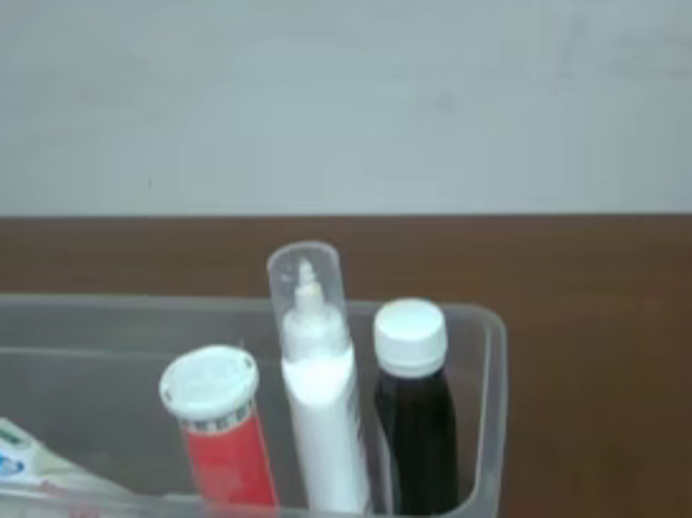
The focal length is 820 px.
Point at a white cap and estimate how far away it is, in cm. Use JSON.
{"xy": [413, 338], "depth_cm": 33.2}
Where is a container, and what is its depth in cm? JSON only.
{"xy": [44, 360], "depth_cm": 44.9}
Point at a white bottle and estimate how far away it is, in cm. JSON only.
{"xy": [305, 282], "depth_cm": 34.2}
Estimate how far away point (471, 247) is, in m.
0.620
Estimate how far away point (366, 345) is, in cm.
38.3
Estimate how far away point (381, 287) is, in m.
0.588
